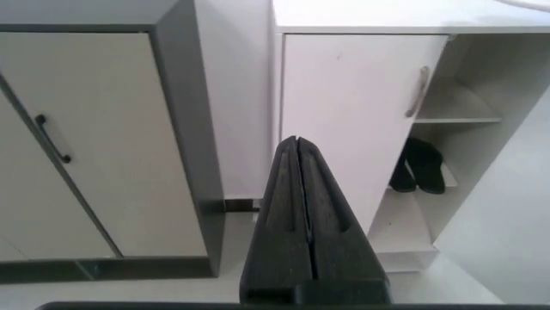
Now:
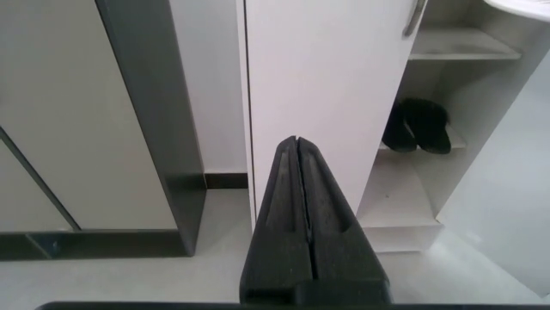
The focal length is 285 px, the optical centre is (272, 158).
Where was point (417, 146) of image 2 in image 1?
[416, 187]
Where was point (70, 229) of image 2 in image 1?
[114, 256]
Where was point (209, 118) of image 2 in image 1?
[232, 154]
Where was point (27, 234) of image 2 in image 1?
[77, 261]
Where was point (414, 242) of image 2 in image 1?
[414, 263]
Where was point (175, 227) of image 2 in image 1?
[205, 253]
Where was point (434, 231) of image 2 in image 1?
[431, 255]
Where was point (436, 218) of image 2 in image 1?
[433, 244]
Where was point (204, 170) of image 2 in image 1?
[225, 196]
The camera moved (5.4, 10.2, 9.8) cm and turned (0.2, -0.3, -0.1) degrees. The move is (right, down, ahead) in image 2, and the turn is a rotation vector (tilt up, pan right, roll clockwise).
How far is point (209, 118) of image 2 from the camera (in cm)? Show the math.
Match in image 1: (232, 154)
Lens distortion: small
Corrected for the turn = (232, 154) rotated by (-0.2, 0.3, 0.1) degrees = (234, 155)
Shift in y = 155 − 118 = 37 px
Pixels from centre = 155 − 158 = -3 px
Depth = (focal length × move down − pixels from centre × move ahead) ÷ shift = (285 × 10.2 − (-3) × 9.8) ÷ 37 = (2907 − (-29.4)) ÷ 37 = 2936.4 ÷ 37 = 79.4 cm
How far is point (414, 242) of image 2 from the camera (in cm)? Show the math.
Match in image 1: (414, 263)
Lens distortion: small
Corrected for the turn = (414, 263) rotated by (-0.2, 0.3, 0.1) degrees = (416, 265)
Shift in y = 265 − 242 = 23 px
Pixels from centre = 265 − 158 = 107 px
Depth = (focal length × move down − pixels from centre × move ahead) ÷ shift = (285 × 10.2 − 107 × 9.8) ÷ 23 = (2907 − 1048.6) ÷ 23 = 1858.4 ÷ 23 = 80.8 cm
